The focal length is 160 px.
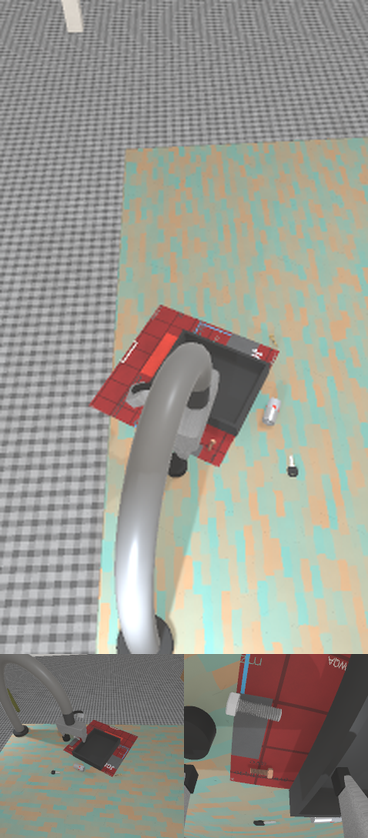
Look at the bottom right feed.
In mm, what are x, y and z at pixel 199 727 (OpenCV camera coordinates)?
(-55, -13, 107)

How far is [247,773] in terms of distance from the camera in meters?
0.17

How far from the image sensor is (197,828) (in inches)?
13.21

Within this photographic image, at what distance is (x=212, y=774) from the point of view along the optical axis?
0.580 feet

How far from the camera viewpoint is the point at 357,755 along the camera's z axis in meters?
0.15

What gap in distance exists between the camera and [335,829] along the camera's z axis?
1.067 ft

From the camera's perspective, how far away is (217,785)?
192 mm

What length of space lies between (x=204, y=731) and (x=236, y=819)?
0.22 m

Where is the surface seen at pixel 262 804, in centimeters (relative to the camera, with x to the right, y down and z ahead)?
(-1.9, 8.5, 22.5)

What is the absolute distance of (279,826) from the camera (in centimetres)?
29.1

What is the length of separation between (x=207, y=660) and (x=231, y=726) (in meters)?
0.06

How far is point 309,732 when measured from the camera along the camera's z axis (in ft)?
0.45

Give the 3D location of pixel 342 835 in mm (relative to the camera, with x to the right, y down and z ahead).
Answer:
(185, 245, 374)

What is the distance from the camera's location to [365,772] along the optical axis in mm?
173
